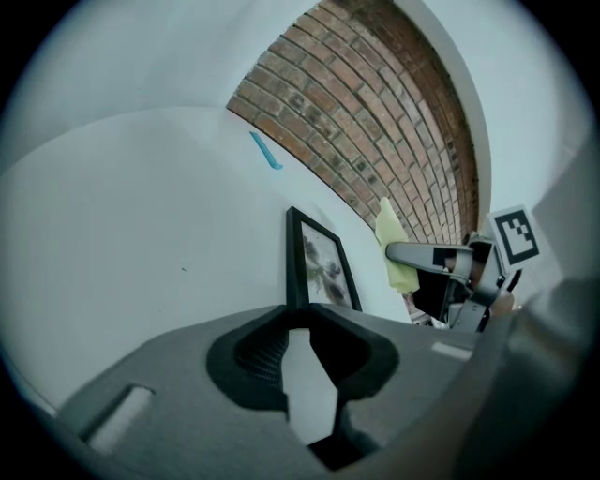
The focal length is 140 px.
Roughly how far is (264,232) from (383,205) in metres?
0.191

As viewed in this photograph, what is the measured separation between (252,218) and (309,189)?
23.4 centimetres

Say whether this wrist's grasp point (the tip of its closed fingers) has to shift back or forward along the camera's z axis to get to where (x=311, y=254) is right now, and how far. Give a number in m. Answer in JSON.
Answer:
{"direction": "forward", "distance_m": 0.060}

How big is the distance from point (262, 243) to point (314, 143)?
1.474 ft

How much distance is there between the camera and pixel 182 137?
5.38 inches

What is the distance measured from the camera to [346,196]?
1.878 feet

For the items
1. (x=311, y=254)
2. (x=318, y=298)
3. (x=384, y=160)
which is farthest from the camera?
(x=384, y=160)

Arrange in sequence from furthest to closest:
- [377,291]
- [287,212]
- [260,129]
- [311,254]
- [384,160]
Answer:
[384,160], [260,129], [377,291], [287,212], [311,254]

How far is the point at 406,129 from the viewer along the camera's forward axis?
1.217 feet

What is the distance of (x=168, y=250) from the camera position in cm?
7.4

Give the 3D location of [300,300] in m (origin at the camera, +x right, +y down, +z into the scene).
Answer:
(0.001, 0.058, 0.125)

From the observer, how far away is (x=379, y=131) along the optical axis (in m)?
0.391

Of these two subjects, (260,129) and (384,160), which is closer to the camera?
(260,129)

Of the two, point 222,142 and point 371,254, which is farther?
point 371,254

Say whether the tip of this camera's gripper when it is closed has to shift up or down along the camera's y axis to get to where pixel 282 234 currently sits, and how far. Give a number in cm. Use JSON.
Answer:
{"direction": "up", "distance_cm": 5.8}

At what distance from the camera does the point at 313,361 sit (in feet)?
0.316

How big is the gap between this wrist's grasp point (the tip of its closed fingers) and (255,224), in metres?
0.095

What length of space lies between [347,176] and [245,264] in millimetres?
534

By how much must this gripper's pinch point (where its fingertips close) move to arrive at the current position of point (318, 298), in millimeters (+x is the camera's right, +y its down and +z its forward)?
(11, 7, 24)

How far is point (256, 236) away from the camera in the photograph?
0.137 m

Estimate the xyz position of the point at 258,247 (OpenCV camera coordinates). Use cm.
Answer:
(-3.9, 0.9, 13.1)

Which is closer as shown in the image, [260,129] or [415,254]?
[415,254]

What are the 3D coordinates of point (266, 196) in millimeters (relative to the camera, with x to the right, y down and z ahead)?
(-46, -59, 193)

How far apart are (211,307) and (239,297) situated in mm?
21

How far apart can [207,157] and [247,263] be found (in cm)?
15.5

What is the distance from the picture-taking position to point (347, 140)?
0.420m

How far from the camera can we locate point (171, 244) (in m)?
0.077
